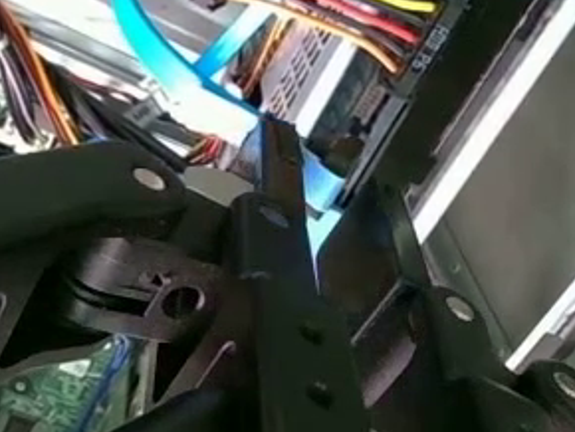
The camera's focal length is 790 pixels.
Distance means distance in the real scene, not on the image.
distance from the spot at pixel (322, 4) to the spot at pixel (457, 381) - 4 inches
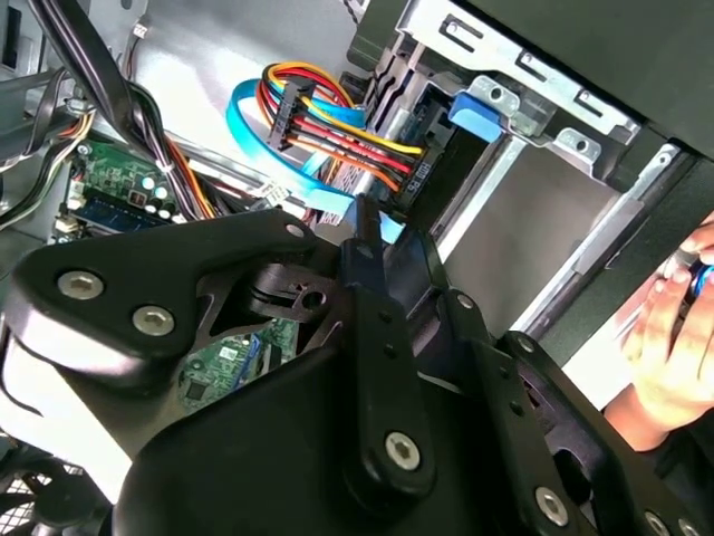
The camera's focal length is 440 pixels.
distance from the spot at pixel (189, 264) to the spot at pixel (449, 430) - 2 inches
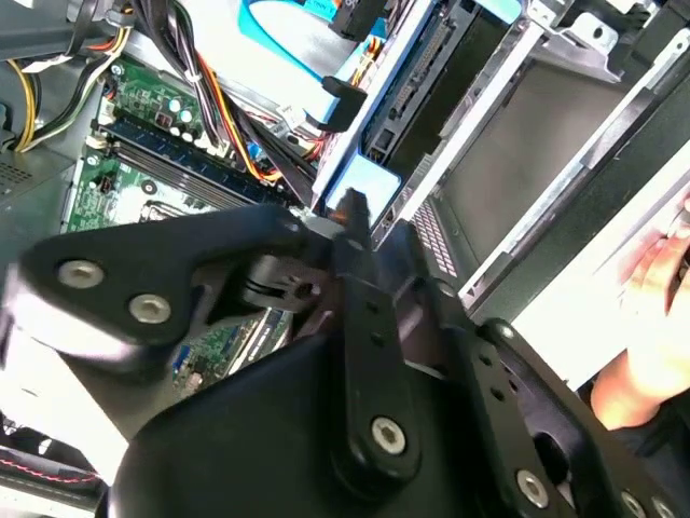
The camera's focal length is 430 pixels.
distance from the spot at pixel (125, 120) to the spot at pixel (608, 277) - 17 inches
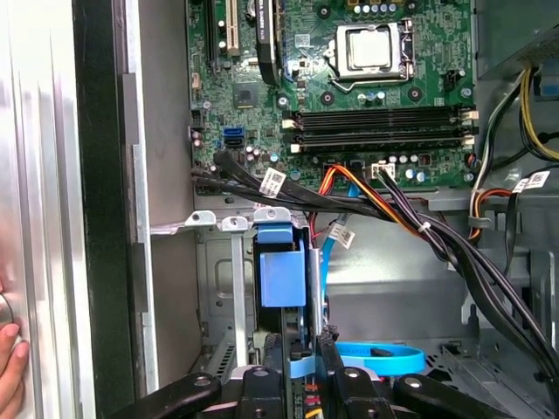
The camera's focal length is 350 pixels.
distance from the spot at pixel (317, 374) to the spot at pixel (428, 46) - 11 inches
